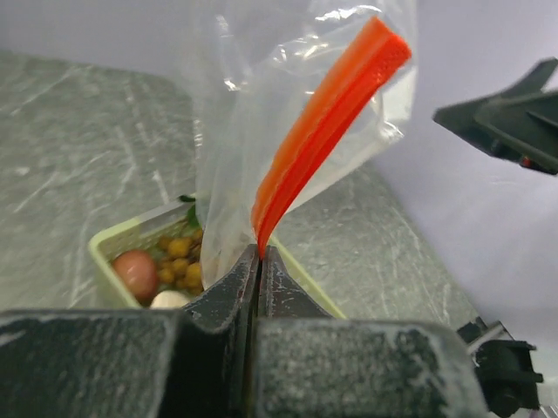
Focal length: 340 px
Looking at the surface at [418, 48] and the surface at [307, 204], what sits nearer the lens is the surface at [307, 204].
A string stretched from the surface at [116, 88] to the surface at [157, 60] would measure 0.115 m.
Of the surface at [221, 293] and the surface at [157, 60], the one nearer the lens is the surface at [221, 293].
